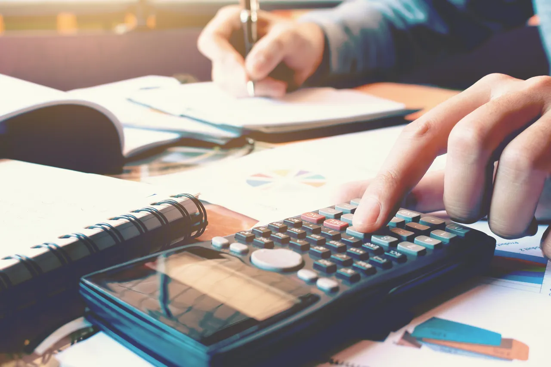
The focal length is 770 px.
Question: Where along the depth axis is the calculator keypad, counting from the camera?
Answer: 27.1 centimetres

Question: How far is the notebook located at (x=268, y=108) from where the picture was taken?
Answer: 47.0 centimetres

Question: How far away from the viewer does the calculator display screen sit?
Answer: 24.4 centimetres

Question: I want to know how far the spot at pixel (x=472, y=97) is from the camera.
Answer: 30.2 centimetres

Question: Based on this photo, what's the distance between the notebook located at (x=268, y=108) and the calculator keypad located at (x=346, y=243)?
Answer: 21.2 centimetres

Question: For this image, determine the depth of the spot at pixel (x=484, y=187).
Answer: 28.4 centimetres

